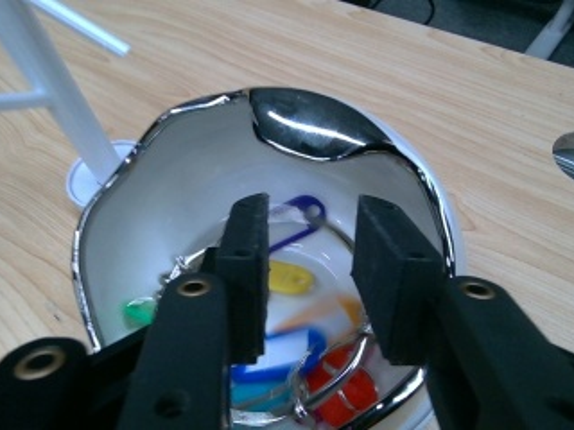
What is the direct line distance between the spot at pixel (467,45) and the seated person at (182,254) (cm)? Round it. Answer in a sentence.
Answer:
I can't see the seated person here.
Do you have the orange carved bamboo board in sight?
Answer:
Nope.
